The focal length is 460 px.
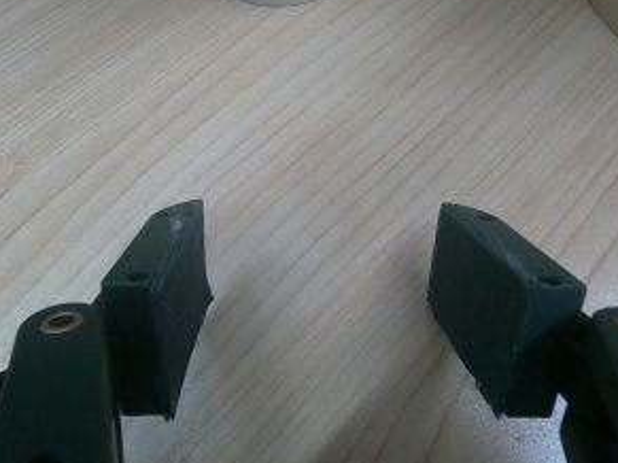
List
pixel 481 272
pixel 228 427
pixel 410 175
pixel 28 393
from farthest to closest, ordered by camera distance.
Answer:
pixel 410 175, pixel 228 427, pixel 481 272, pixel 28 393

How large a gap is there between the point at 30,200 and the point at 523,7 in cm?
16.3

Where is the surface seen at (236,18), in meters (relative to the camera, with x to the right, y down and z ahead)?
(-0.025, -0.073, 0.155)

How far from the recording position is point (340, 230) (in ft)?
0.392

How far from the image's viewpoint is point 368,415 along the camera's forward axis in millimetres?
101

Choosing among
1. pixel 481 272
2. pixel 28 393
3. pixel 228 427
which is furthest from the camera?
pixel 228 427

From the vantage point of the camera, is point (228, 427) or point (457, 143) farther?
point (457, 143)

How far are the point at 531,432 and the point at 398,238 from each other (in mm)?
50

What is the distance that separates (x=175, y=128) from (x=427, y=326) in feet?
0.296

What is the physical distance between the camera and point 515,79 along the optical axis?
0.137 meters

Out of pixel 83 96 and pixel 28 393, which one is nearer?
pixel 28 393

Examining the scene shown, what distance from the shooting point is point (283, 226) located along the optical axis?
0.396 feet

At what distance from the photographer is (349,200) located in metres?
0.123

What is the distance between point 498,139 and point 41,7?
0.166 meters

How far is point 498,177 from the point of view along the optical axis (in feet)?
0.407

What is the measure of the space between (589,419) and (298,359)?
58 millimetres

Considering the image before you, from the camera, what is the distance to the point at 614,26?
0.142 meters

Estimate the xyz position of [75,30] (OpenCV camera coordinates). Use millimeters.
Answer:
(-83, -72, 157)

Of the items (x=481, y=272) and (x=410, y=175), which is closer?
(x=481, y=272)

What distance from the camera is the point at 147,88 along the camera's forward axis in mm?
143

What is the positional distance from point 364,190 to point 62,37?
0.122 m

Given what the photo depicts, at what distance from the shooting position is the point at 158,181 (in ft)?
0.421

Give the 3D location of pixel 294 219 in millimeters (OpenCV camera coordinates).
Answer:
(-4, -3, 122)
